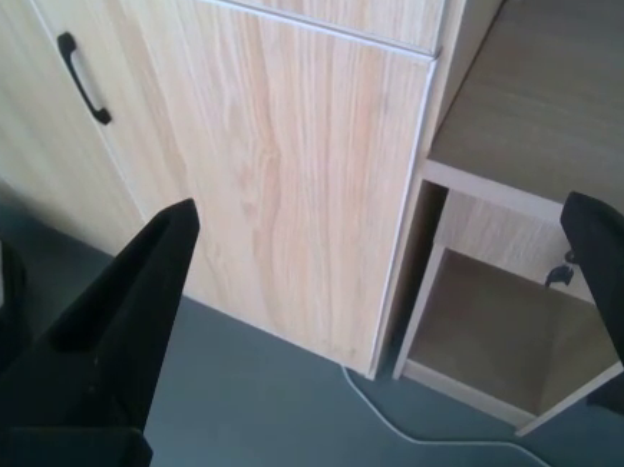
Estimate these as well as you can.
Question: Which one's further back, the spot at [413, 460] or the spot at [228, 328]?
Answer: spot at [228, 328]

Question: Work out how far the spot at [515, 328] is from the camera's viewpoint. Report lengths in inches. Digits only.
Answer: 35.9

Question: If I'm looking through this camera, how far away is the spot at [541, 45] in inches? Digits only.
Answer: 21.0

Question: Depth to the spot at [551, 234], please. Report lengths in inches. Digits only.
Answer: 17.3

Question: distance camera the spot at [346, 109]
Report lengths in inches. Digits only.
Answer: 16.8

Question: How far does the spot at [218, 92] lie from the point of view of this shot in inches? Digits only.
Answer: 19.1

